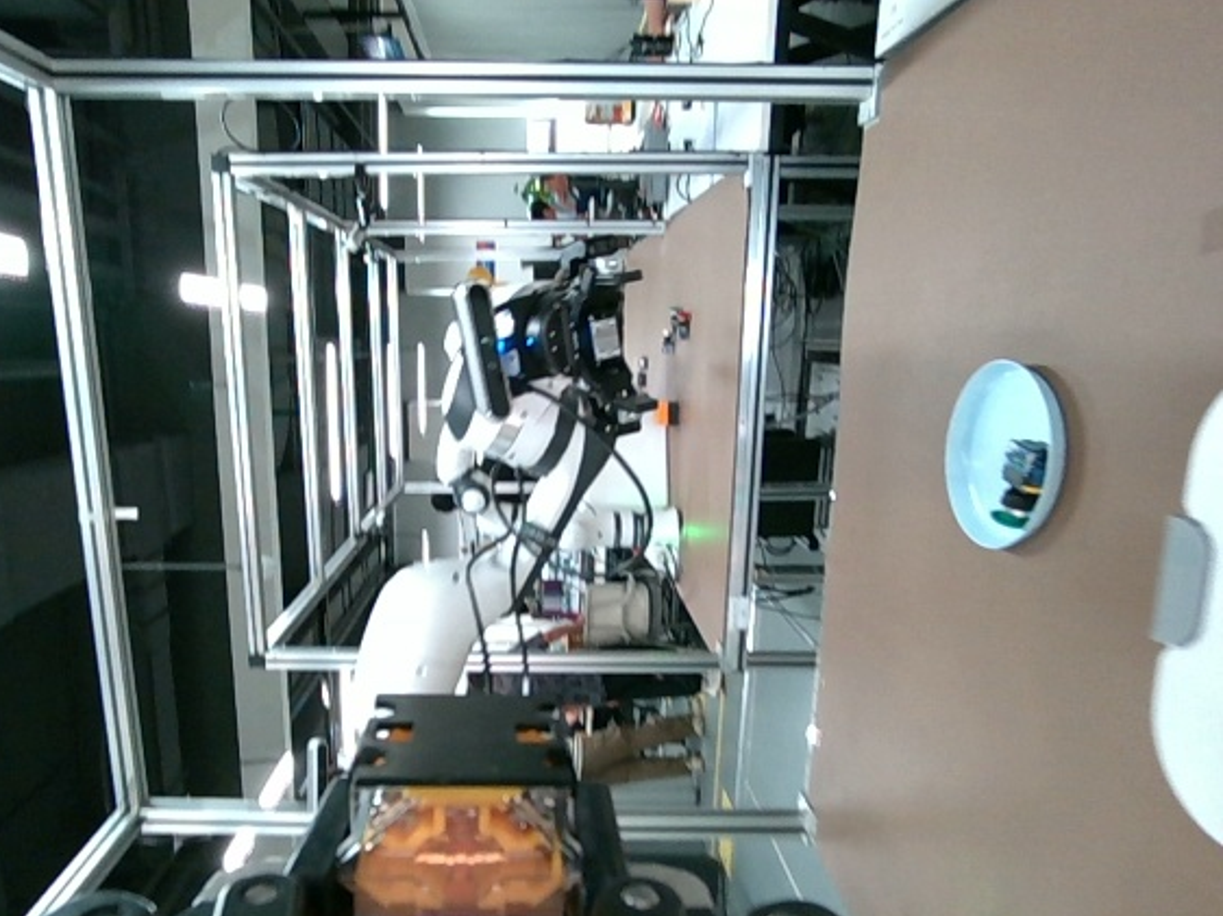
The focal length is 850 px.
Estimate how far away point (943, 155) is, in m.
0.970
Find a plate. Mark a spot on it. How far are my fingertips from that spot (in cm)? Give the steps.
Where the fingertips would meet: pixel (476, 830), depth ≈ 16.4 cm
Plate: pixel (1008, 438), depth ≈ 81.4 cm
Ahead = object depth - fingertip depth = 81.4 - 16.4 = 65.0 cm
Right of the fingertips ≈ 47.5 cm
Down from the fingertips ≈ -14.3 cm
Straight-line distance = √(ahead² + right² + down²) = √(65.0² + 47.5² + (-14.3)²) = 81.8 cm
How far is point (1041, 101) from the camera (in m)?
0.785
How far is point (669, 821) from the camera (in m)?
1.471
